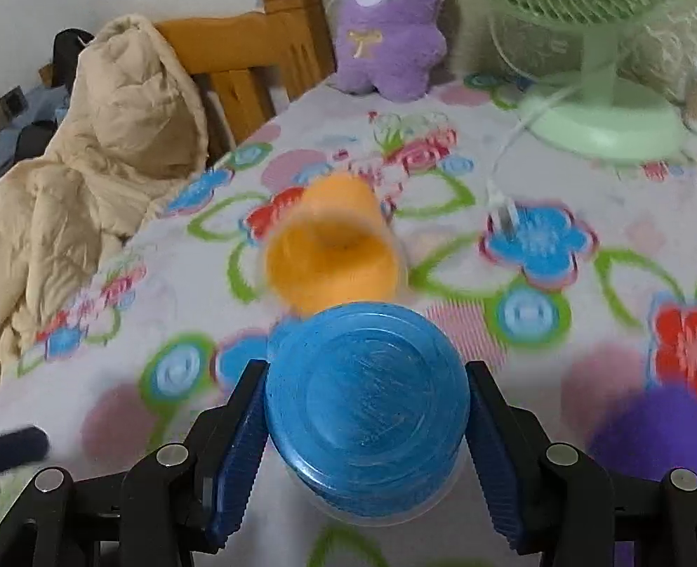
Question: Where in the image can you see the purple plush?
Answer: column 392, row 6

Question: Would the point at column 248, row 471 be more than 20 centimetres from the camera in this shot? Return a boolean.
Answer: False

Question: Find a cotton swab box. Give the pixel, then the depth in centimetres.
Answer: There isn't a cotton swab box in this view.

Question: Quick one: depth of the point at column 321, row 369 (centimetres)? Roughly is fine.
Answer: Roughly 10 centimetres from the viewpoint.

